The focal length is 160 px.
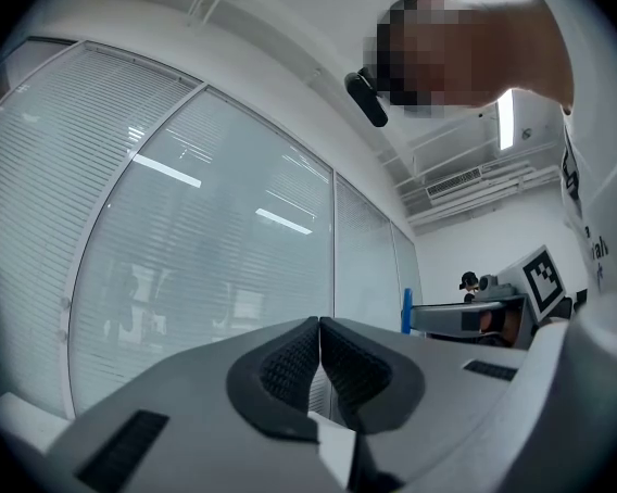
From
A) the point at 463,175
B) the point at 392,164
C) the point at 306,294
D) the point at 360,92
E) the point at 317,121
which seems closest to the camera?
the point at 360,92

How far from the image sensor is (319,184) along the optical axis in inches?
41.74

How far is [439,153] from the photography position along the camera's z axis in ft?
6.028

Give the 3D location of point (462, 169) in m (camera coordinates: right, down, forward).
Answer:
(2.532, -1.251, 1.915)

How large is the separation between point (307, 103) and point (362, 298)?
175.3 centimetres

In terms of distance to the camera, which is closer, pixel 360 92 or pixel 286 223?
pixel 360 92

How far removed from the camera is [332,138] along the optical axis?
1.359 meters

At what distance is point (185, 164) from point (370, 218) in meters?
1.436

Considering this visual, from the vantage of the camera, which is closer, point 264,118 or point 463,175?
point 264,118

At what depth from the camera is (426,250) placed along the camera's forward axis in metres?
2.406

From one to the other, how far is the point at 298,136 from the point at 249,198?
0.649 m

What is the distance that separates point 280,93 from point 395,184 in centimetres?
227.1

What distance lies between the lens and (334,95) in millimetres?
1466

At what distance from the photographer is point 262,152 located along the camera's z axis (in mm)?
794

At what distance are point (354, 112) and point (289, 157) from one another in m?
1.499

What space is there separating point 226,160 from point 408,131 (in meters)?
2.288

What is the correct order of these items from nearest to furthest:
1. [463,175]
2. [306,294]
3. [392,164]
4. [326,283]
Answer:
[306,294] < [326,283] < [463,175] < [392,164]

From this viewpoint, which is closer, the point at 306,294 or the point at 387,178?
the point at 306,294

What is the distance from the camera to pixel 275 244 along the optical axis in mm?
730

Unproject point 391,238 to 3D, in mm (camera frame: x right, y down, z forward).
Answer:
(944, -88, 1735)

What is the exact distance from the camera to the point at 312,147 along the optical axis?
1083mm

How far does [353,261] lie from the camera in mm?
1092

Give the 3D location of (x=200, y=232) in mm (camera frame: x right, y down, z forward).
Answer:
(-386, -46, 529)
